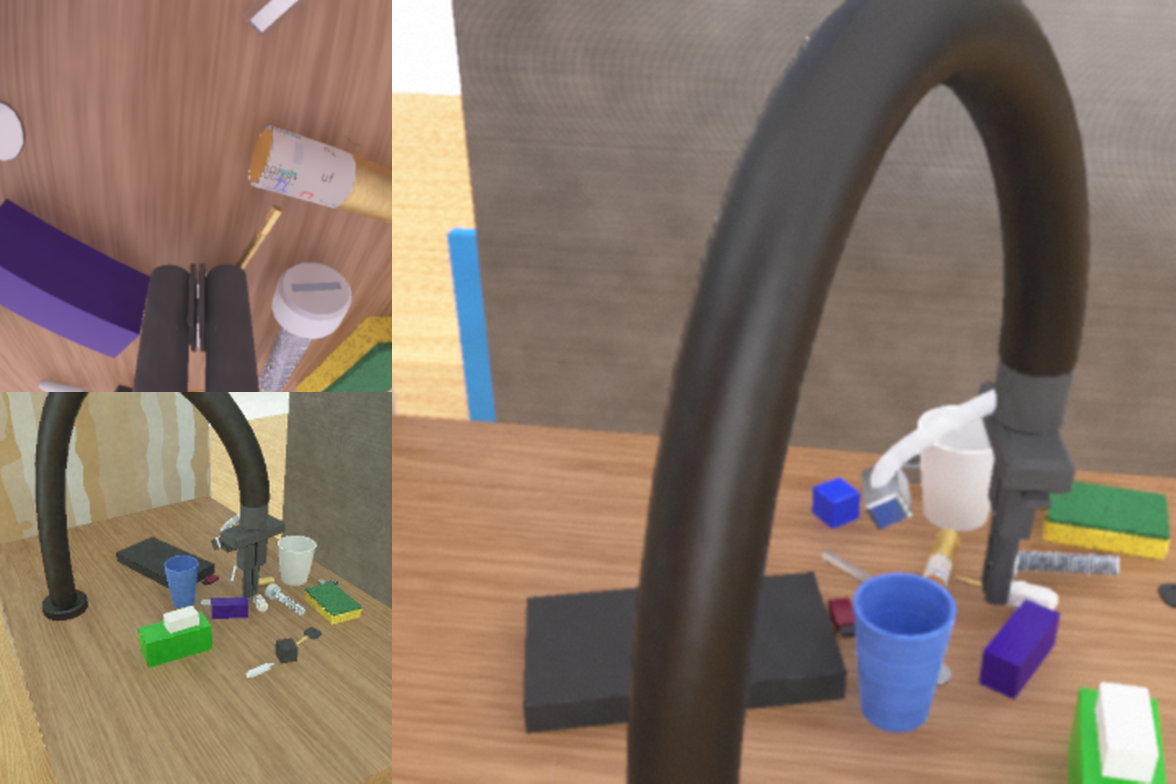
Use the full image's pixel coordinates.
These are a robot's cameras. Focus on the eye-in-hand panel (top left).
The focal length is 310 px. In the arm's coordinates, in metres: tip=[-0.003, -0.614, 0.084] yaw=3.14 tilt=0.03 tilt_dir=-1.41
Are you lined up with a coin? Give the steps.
Coin: pixel (0, 130)
Where the gripper would land: (199, 246)
Gap right in the image ≈ -0.070 m
Gap up in the image ≈ 0.052 m
Image right, in the arm's axes = (cos(yaw), sin(yaw)) = (cos(3.14), sin(3.14)) = (-1.000, 0.002)
Image up, in the arm's axes = (-sin(yaw), cos(yaw)) = (-0.002, -1.000)
Move = gap right × image right + gap up × image up = -0.070 × (-1.000, 0.002) + 0.052 × (-0.002, -1.000) = (0.070, -0.052) m
Target = tip + move = (-0.003, -0.614) + (0.070, -0.052) = (0.067, -0.666) m
Length of the move = √(0.070² + (-0.052)²) = 0.087 m
Lined up (within 0.02 m)? 0.087 ≥ 0.02, so no
